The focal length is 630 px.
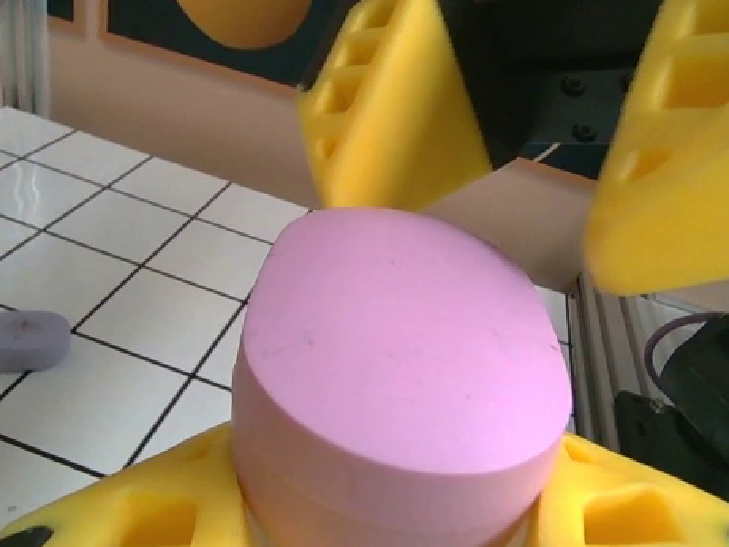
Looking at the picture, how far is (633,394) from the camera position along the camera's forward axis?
0.563 meters

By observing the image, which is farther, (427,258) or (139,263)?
(139,263)

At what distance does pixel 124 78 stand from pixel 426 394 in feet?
2.601

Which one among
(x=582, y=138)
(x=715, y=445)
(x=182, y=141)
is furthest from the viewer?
(x=182, y=141)

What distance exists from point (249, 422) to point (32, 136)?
29.53 inches

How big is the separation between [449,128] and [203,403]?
1.160 feet

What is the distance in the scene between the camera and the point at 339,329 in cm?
7.0

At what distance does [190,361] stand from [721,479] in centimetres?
38.7

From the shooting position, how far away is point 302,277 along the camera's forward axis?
7.9 centimetres

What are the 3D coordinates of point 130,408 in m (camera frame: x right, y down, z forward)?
(-0.160, 0.092, 0.435)

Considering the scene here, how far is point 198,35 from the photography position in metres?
0.708

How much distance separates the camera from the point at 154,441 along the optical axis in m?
0.418

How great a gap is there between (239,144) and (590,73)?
2.144ft

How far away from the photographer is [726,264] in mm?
95

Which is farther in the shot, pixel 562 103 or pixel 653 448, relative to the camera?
pixel 653 448

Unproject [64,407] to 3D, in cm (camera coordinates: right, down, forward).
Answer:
(-20.1, 8.9, 42.3)

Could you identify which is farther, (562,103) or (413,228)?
(562,103)

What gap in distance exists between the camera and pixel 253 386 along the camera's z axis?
0.065 meters

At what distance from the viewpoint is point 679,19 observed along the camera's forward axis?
9.4 cm

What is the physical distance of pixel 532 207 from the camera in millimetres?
725

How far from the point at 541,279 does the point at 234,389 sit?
0.735m

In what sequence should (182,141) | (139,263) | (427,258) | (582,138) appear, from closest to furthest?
(427,258) < (582,138) < (139,263) < (182,141)

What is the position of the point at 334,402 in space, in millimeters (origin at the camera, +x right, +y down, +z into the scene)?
(-3, 13, 62)
